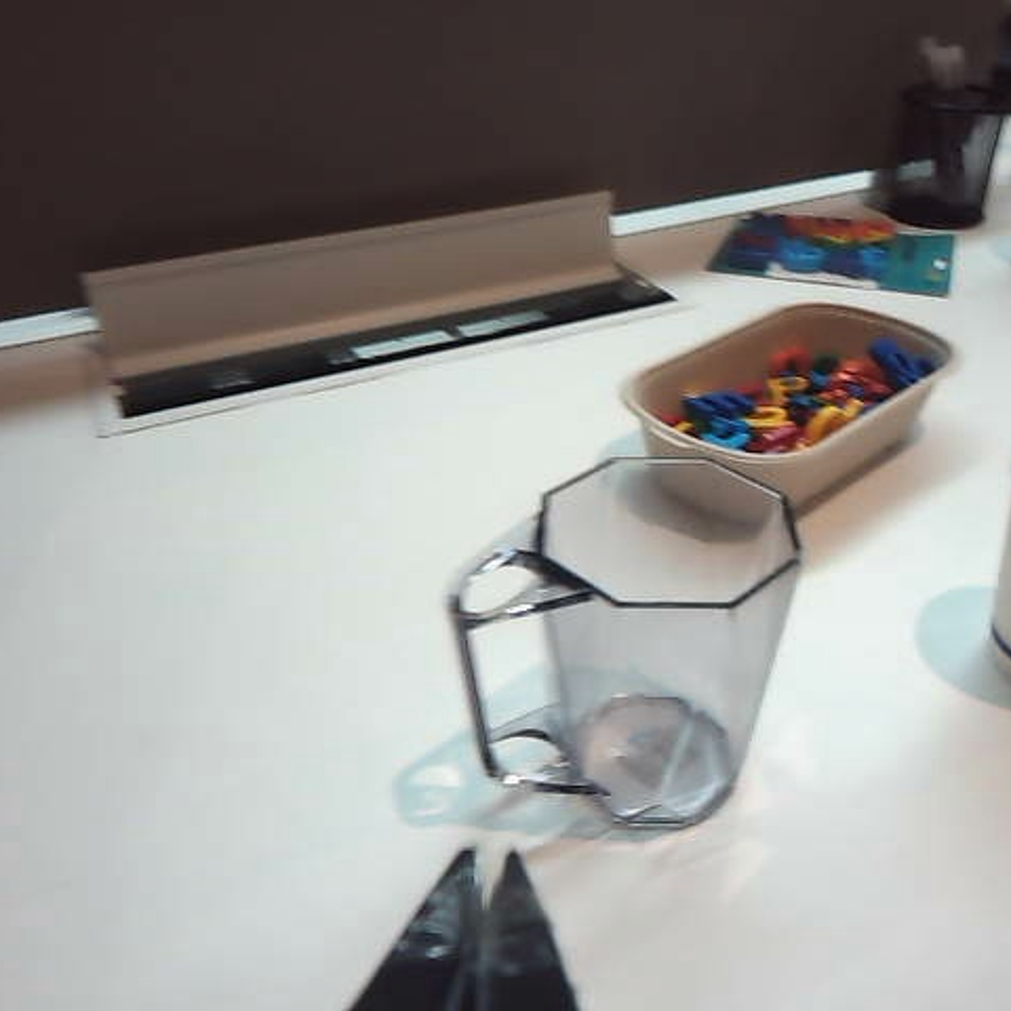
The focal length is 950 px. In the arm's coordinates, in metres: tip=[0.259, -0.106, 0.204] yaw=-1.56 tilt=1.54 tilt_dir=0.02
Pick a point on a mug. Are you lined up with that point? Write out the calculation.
Mug: pixel (641, 643)
Where the gripper would land, going straight down: below the picture
Error right in the picture ≈ 0.019 m
Error up in the picture ≈ 0.147 m
Picture right, in the arm's axes = (cos(yaw), sin(yaw)) = (cos(-1.56), sin(-1.56)) = (0.011, -1.000)
Picture up, in the arm's axes = (-sin(yaw), cos(yaw)) = (1.000, 0.011)
Move = error right × picture right + error up × picture up = 0.019 × (0.011, -1.000) + 0.147 × (1.000, 0.011) = (0.147, -0.017) m
Target = tip + move = (0.259, -0.106) + (0.147, -0.017) = (0.406, -0.123) m
Distance to move = √(0.147² + (-0.017)²) = 0.148 m
Lined up (within 0.02 m)? 0.148 ≥ 0.02, so no
